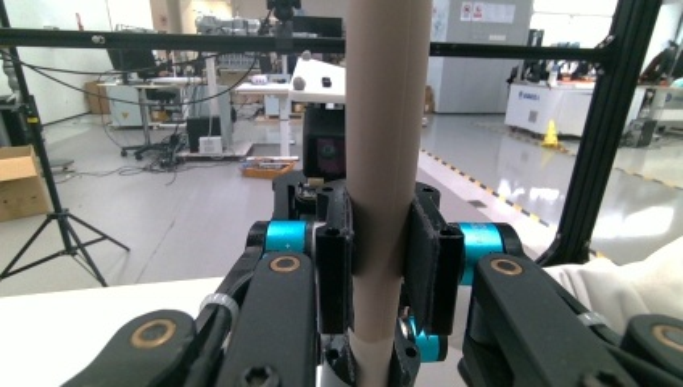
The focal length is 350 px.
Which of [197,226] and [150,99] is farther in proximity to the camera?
[150,99]

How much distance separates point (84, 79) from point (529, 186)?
534.5 centimetres

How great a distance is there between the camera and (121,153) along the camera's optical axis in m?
3.331

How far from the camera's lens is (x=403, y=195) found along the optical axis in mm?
85

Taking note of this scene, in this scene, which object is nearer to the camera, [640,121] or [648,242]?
[648,242]

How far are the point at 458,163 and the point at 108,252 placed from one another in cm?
298.6

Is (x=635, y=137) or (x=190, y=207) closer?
(x=190, y=207)

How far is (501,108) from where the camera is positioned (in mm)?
5518

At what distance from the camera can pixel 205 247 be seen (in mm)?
1819

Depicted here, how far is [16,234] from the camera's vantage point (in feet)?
6.214

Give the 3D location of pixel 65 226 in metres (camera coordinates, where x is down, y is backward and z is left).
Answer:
(0.131, -1.365, 1.090)

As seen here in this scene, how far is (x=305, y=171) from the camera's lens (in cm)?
17.4

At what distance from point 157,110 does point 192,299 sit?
4.206 meters

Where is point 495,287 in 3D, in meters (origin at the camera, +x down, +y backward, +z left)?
(0.017, -0.065, -0.028)

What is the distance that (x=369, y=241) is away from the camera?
0.088 m

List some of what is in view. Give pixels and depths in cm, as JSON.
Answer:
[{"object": "handle", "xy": [387, 97], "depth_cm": 7.4}]

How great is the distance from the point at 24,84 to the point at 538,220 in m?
2.743

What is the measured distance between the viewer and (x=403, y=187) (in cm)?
8.4
